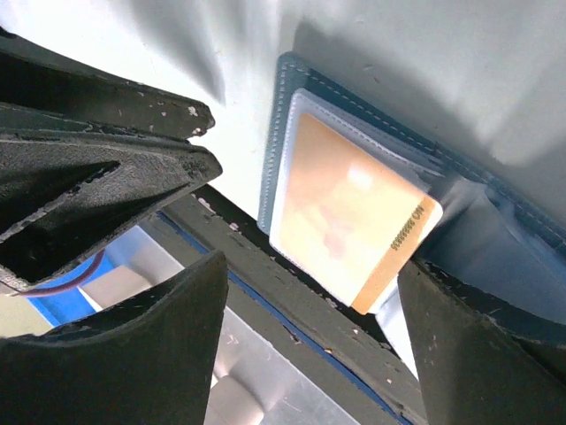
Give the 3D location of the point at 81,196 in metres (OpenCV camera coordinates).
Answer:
(-0.071, -0.006, 0.140)

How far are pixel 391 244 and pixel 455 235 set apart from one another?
0.021 metres

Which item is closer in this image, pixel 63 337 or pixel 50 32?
pixel 63 337

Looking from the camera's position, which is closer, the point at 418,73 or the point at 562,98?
the point at 562,98

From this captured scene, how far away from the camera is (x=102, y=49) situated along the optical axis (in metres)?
0.227

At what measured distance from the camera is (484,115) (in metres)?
0.096

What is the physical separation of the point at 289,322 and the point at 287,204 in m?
0.135

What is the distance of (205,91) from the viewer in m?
0.180

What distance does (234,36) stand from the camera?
0.477 ft

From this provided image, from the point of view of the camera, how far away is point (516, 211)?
101 mm

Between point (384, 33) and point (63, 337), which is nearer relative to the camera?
point (63, 337)

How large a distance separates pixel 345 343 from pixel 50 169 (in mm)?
174

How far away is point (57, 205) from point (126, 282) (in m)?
0.396

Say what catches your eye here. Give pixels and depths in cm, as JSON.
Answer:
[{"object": "holder", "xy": [555, 243], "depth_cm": 9.7}]

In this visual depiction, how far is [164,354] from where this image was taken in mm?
89

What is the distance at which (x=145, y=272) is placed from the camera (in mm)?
484

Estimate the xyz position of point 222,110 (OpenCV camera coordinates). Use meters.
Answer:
(-0.027, -0.047, 0.178)

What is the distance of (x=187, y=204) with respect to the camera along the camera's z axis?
270 millimetres
